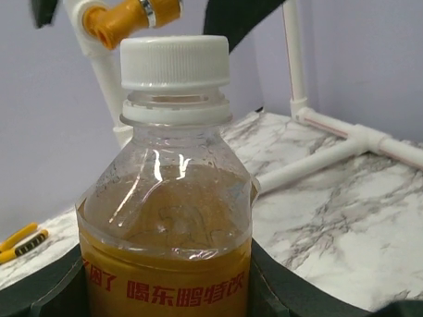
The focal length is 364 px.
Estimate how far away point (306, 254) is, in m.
0.433
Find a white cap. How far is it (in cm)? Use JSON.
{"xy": [173, 62], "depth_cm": 8.8}
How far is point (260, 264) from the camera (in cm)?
10.7
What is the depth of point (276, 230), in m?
0.484
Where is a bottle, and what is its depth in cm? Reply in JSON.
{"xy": [167, 272], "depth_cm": 9.0}
